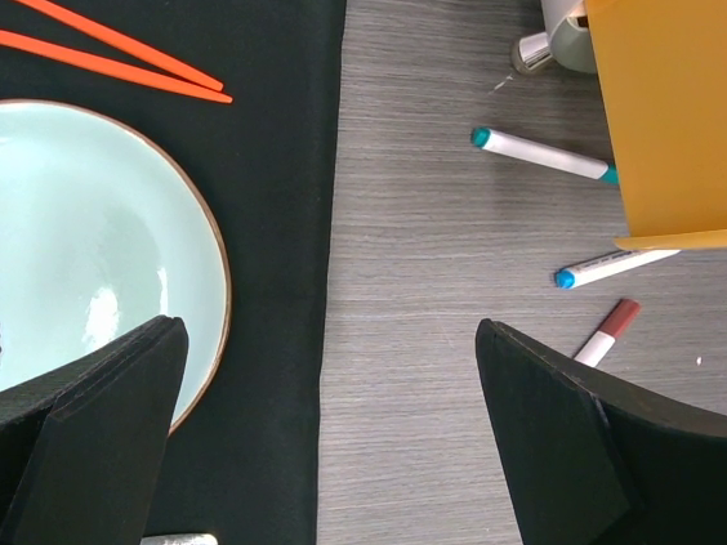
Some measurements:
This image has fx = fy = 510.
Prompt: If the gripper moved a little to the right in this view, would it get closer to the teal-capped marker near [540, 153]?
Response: Yes.

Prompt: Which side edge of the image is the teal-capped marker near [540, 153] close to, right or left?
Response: Right.

